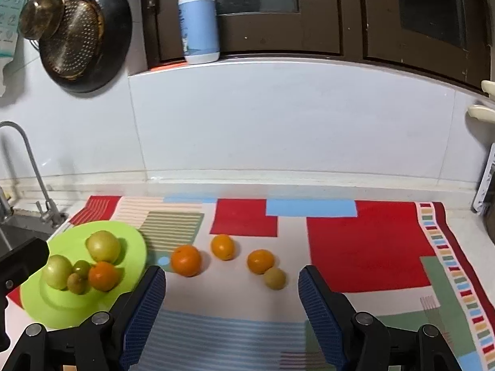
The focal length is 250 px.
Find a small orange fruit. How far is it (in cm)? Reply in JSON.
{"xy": [187, 258], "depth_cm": 30.1}
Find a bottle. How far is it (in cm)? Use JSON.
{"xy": [198, 16], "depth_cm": 30.7}
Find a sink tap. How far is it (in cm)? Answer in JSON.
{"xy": [50, 214], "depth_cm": 43.7}
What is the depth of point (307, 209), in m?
0.407
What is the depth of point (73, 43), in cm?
29.5
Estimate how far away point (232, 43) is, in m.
0.379
